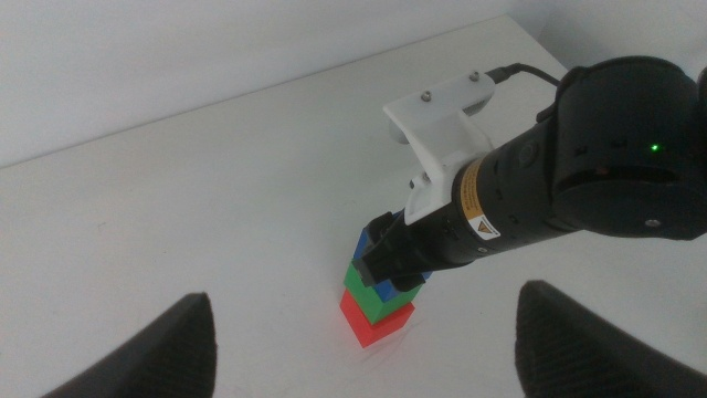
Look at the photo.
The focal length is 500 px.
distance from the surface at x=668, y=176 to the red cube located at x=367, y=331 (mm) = 344
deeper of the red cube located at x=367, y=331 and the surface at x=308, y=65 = surface at x=308, y=65
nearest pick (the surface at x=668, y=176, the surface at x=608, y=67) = surface at x=668, y=176
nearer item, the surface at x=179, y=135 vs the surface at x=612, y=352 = surface at x=612, y=352
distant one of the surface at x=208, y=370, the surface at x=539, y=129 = surface at x=539, y=129
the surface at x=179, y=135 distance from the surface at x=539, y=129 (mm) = 520
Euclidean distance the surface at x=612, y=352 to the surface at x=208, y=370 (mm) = 82
